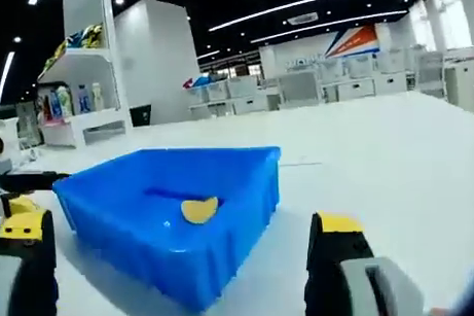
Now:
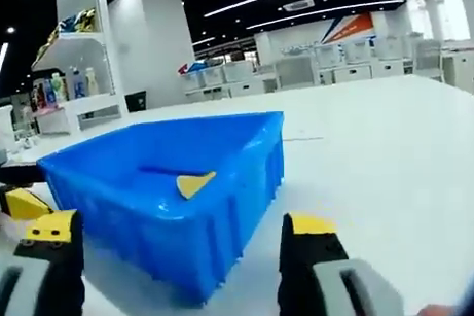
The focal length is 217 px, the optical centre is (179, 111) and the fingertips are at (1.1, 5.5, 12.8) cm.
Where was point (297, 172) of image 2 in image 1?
[293, 198]
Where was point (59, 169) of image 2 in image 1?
[69, 195]
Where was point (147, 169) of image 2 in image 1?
[152, 192]
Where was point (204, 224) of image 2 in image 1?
[204, 253]
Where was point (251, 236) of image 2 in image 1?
[246, 257]
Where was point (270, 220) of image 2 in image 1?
[265, 243]
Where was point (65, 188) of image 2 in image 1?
[76, 214]
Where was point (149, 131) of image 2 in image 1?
[154, 158]
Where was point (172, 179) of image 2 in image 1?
[176, 204]
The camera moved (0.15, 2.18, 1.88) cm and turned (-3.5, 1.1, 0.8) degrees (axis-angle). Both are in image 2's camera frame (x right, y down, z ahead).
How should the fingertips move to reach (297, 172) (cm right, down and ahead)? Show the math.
Same point in image 1: (293, 198)
Lens distortion: too large to triangulate
Depth ≈ 21.1 cm
Right of the camera ≈ 13.3 cm
Down from the camera ≈ 6.9 cm
Offset = (right, down, depth) - fingertips = (13.3, 6.9, 21.1) - (1.1, 5.5, 12.8) = (12.2, 1.4, 8.3) cm
Would closing now pinch that exact spot? no
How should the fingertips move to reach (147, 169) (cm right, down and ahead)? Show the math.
Same point in image 1: (152, 192)
Lens distortion: small
Without the rotation = (152, 192) rotated by (3.5, -1.1, -0.8) degrees = (149, 178)
Disparity in y = 178 - 169 = 9 px, too small to triangulate
Depth ≈ 31.6 cm
Right of the camera ≈ -4.8 cm
Down from the camera ≈ 8.7 cm
Offset = (right, down, depth) - fingertips = (-4.8, 8.7, 31.6) - (1.1, 5.5, 12.8) = (-5.9, 3.2, 18.8) cm
Would closing now pinch that exact spot? no
